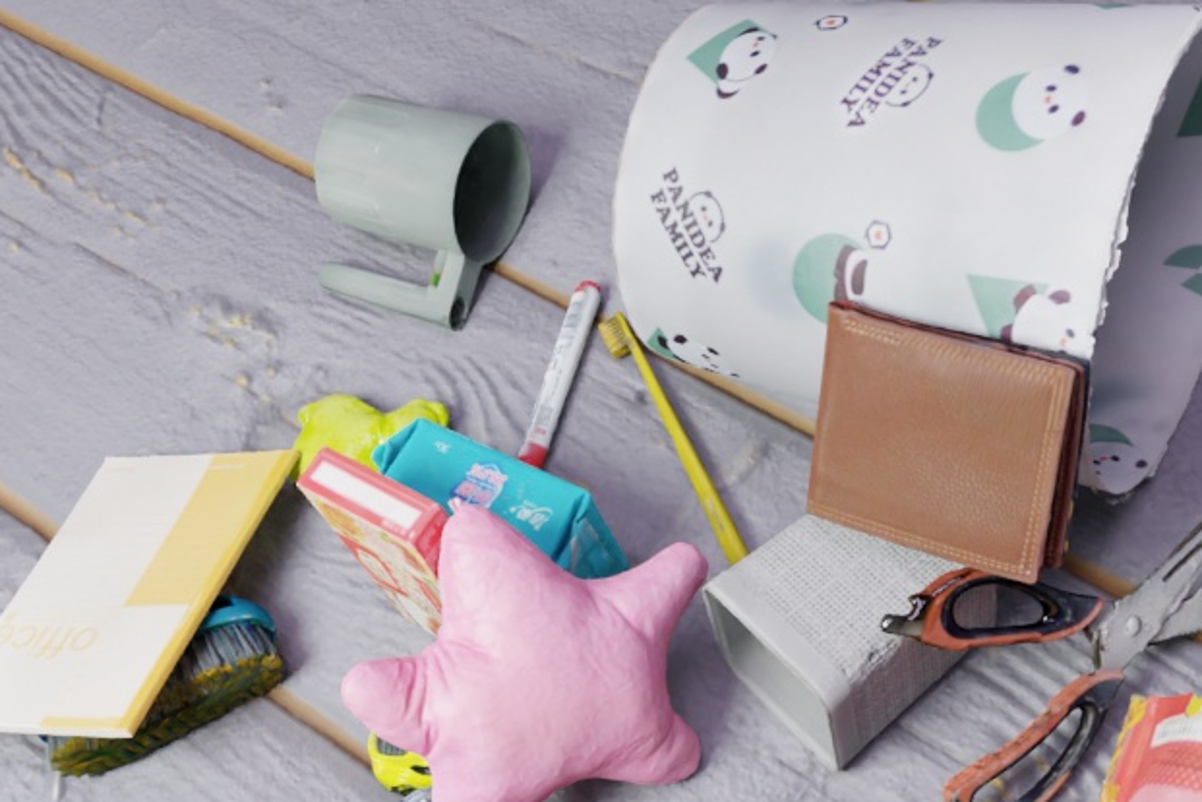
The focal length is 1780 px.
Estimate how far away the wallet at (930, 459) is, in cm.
77.9
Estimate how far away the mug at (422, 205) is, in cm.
105.2
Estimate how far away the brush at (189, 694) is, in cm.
96.8
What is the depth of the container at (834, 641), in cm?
85.6
